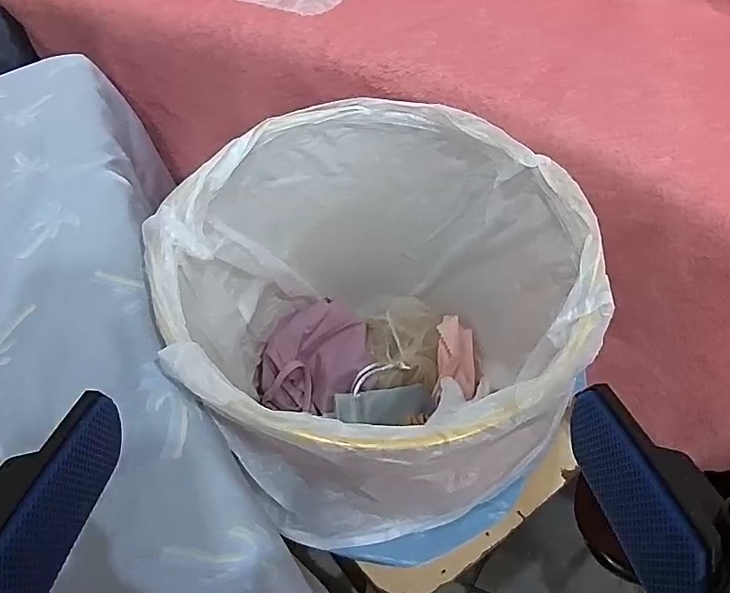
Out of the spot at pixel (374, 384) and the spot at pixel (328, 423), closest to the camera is the spot at pixel (328, 423).
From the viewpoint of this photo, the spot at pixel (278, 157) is 36.5 centimetres away.
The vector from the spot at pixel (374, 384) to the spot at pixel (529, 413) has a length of 21.7 centimetres.
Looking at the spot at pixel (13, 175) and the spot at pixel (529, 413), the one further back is the spot at pixel (13, 175).
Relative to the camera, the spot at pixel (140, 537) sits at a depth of 20.3 centimetres.
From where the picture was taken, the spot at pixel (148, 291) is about 28.6 centimetres away.
